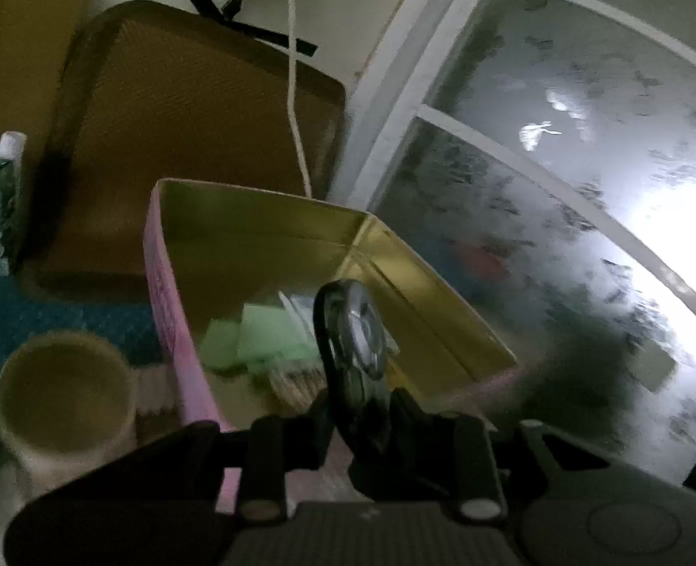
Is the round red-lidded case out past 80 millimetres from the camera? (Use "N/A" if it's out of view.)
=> N/A
cream-coloured round cup visible?
=> yes
